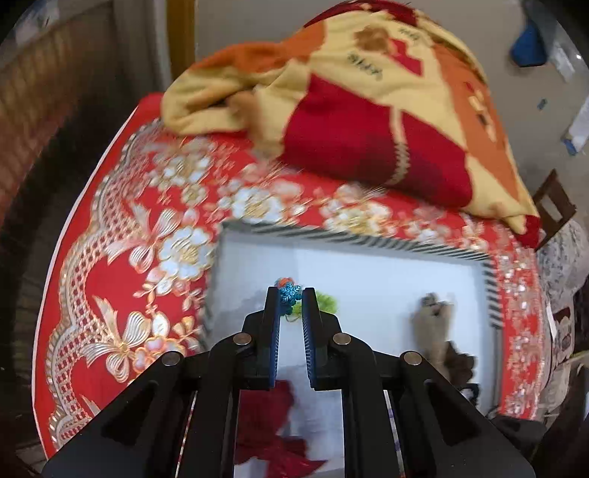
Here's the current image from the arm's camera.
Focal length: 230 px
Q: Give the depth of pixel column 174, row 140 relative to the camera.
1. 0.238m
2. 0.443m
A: 1
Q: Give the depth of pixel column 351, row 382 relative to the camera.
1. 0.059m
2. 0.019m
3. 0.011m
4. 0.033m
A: 1
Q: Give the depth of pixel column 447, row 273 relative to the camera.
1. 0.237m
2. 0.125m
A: 1
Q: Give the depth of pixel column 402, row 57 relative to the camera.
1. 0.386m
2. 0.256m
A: 2
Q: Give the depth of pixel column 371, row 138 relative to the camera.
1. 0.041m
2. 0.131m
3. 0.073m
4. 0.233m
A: 4
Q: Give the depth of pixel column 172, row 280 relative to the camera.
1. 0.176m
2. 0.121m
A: 1
